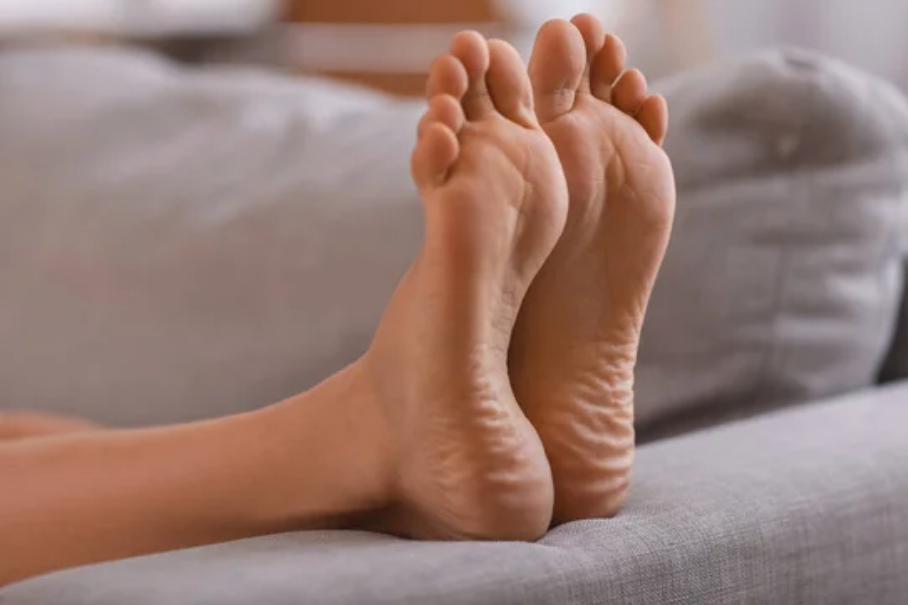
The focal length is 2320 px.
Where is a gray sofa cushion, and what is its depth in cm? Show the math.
Position in the image: (778, 237)
Endpoints: (727, 418), (828, 62)
Size in the image = sqrt((828 - 727)**2 + (418 - 62)**2) = 370 px
True size ~ 27.0 cm
Distance from the camera = focal length * true size / size in the image = 2320 * 27.0 / 370 = 169.3 cm
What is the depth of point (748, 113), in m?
1.691
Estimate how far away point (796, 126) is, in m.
1.691
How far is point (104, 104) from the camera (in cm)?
223.1
